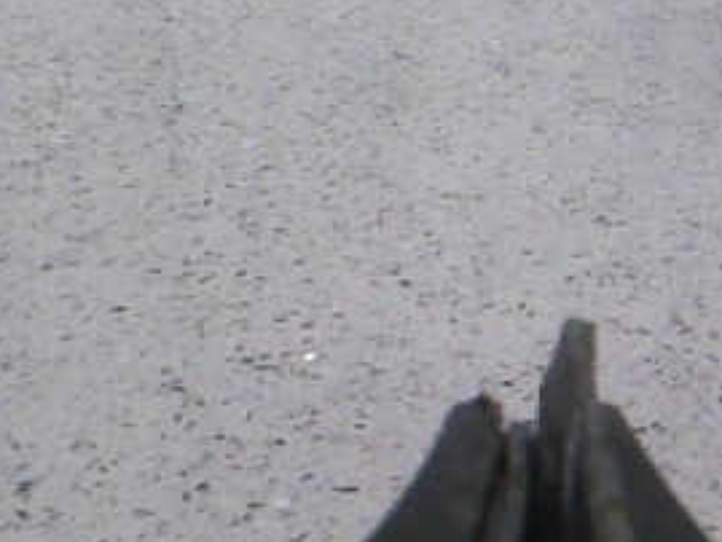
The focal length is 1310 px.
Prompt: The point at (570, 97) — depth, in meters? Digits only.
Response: 0.344

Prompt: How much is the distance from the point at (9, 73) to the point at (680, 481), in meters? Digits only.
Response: 0.211

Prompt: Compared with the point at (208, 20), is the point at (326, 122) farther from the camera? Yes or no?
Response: no

